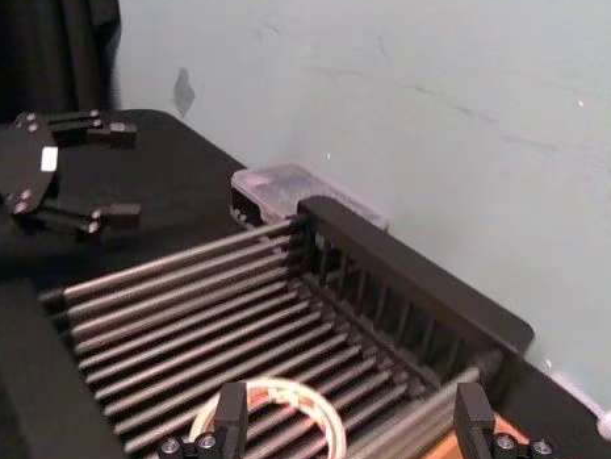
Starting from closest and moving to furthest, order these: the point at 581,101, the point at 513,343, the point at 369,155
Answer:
the point at 513,343, the point at 581,101, the point at 369,155

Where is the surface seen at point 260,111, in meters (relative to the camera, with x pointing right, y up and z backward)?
(-0.055, 0.147, -0.654)

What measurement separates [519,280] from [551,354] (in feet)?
0.205

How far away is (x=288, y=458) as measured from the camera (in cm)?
31.9

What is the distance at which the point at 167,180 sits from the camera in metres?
0.653

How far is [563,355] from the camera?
0.385 m

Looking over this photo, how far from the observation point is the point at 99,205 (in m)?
0.344

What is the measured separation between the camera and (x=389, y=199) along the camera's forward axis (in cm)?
50.2

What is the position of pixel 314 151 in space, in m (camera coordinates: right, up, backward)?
(0.011, 0.086, -0.581)

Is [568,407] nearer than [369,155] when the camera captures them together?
Yes

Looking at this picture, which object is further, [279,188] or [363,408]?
[279,188]

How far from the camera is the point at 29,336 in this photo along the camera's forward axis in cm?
28.0

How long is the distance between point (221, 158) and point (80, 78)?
438mm

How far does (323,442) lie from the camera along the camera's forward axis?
1.061 ft

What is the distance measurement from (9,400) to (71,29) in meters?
0.871

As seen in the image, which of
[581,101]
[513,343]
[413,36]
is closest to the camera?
[513,343]

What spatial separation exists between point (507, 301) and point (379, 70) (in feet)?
0.766

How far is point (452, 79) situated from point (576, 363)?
24.0 centimetres

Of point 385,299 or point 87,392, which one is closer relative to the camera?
point 87,392

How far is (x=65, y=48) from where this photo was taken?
956 millimetres

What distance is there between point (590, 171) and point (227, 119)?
1.652 feet

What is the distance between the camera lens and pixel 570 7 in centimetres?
32.0

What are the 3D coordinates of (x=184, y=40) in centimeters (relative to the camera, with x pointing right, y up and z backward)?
(-17.6, 27.7, -77.4)
